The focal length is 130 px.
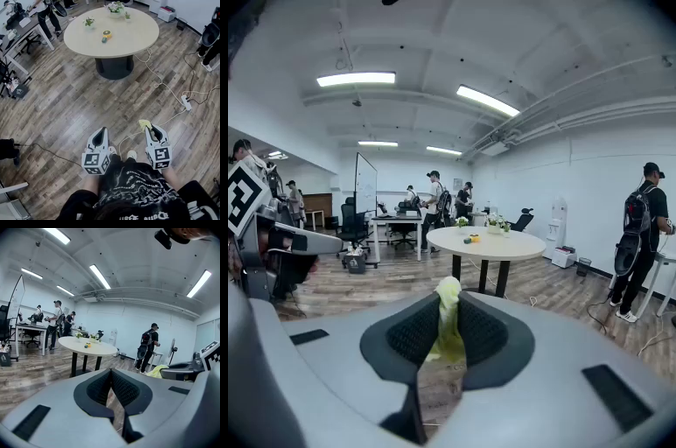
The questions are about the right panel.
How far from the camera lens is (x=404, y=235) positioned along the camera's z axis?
3.051 metres

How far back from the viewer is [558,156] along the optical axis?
2.423 metres

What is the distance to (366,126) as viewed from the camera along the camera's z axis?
10.759 feet

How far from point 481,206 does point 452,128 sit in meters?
3.195

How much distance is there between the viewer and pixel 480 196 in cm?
557.1

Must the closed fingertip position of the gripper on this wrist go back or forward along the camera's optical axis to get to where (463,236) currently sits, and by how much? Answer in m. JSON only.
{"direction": "forward", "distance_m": 0.962}

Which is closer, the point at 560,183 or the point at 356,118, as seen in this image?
the point at 560,183

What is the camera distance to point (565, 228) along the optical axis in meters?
2.357

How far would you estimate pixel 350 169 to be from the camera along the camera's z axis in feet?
13.939

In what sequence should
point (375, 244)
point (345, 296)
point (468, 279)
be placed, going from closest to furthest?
point (345, 296) → point (468, 279) → point (375, 244)

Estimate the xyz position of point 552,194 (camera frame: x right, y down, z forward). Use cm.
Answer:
(237.4, -70.5, 268.0)

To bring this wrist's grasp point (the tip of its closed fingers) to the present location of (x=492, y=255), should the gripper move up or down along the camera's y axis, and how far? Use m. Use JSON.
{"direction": "down", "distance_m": 0.113}

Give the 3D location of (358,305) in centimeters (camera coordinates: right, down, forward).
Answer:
(-97.0, 85.0, 106.7)

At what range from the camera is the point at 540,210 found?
3004 mm

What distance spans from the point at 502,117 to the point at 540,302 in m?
4.232

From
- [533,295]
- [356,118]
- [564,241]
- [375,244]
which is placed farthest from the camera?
[356,118]

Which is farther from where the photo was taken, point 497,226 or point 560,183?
point 560,183

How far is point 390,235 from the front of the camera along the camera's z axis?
331.5 centimetres

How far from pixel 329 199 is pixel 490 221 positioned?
20.825 feet

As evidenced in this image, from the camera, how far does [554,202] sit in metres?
2.514

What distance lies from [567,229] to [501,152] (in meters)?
3.432

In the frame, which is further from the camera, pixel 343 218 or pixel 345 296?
pixel 343 218

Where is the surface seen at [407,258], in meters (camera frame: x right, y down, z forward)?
(-0.845, 0.662, 2.409)

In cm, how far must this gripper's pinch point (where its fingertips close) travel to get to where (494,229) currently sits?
120.2

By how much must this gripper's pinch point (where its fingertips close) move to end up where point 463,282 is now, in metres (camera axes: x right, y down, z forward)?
(0.171, 0.747, 1.594)

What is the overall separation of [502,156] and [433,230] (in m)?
4.396

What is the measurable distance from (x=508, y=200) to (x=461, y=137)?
112.31 inches
